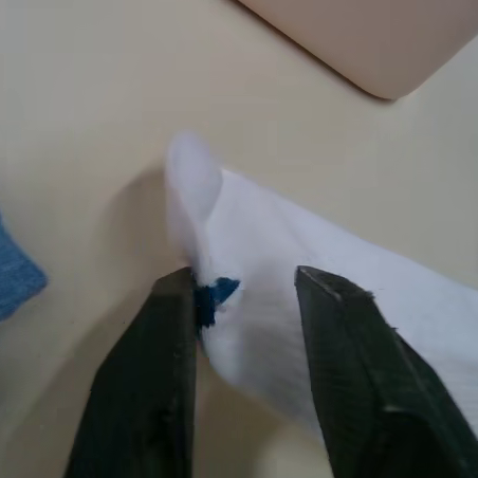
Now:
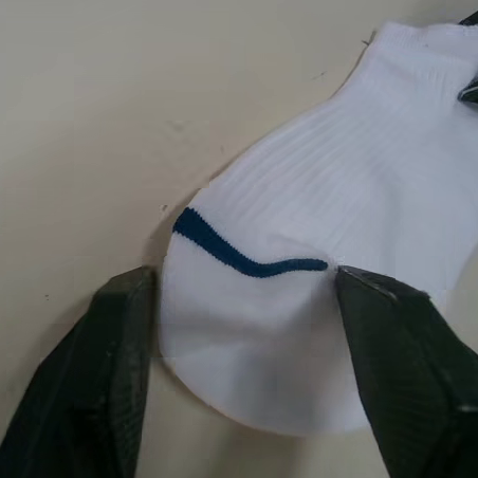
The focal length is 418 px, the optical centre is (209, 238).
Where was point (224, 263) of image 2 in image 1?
moved
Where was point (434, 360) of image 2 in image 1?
on the gripper
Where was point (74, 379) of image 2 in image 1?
on the gripper
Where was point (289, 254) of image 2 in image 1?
moved
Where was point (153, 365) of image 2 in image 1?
moved
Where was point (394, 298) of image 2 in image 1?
on the gripper
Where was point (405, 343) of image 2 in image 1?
on the gripper
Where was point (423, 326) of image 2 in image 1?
on the gripper
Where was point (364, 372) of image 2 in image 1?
on the gripper
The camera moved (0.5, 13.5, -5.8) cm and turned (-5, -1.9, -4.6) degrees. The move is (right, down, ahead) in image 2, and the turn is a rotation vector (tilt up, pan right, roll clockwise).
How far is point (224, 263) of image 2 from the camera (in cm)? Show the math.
Same point in image 1: it moved, so can't triangulate
Depth ≈ 9.7 cm
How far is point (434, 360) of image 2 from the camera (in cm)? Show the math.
Same point in image 1: it moves with the camera, so can't triangulate
Depth ≈ 6.2 cm
